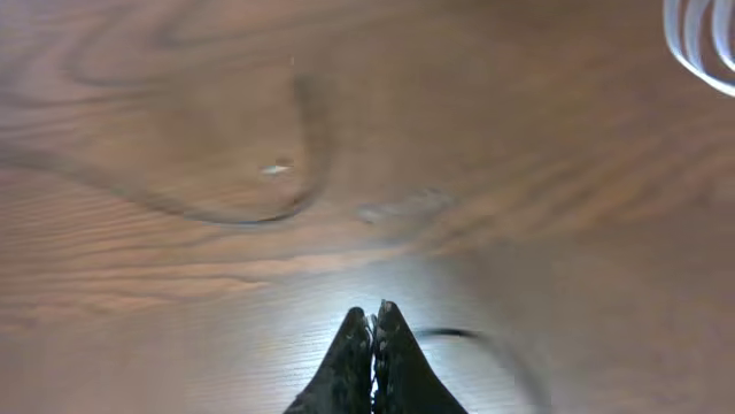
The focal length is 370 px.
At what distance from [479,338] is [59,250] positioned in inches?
16.92

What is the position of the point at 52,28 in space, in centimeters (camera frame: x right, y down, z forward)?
(-31.1, -17.6, 36.8)

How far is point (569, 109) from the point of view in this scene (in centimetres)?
29.1

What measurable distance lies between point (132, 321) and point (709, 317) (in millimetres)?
512

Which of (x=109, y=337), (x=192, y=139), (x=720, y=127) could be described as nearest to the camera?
(x=720, y=127)

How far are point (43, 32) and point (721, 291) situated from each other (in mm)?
646

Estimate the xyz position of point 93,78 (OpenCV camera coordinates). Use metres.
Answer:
(-0.267, -0.125, 0.365)

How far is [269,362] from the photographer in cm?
35.4

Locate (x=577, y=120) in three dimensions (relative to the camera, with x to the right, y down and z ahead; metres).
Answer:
(0.167, -0.067, 0.291)

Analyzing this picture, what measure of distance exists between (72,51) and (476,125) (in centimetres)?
39.6

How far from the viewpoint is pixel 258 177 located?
13.45 inches

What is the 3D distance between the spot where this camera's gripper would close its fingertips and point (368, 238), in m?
0.23

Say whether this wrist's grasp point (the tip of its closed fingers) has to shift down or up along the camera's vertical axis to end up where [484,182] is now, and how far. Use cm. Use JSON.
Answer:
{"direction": "up", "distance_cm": 5.4}

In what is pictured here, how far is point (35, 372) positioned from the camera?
1.326ft

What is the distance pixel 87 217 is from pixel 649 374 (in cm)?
53.2

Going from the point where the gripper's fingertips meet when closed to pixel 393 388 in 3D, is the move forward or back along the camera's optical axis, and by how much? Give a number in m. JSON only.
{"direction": "back", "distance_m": 0.035}

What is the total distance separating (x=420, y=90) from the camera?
0.31 m

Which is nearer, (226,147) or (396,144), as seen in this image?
(396,144)

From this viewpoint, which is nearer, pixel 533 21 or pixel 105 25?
pixel 533 21

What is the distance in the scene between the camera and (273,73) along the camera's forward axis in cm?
33.2

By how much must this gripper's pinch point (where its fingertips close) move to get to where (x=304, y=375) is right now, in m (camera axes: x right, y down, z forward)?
(-0.055, 0.124, 0.253)

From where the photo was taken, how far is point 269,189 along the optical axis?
0.34 metres

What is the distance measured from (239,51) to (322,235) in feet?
0.60

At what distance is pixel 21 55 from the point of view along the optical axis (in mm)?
377

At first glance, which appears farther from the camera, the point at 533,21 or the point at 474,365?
the point at 474,365

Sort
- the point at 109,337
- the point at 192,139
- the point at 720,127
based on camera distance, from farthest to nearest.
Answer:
1. the point at 109,337
2. the point at 192,139
3. the point at 720,127

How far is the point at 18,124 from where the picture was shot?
384mm
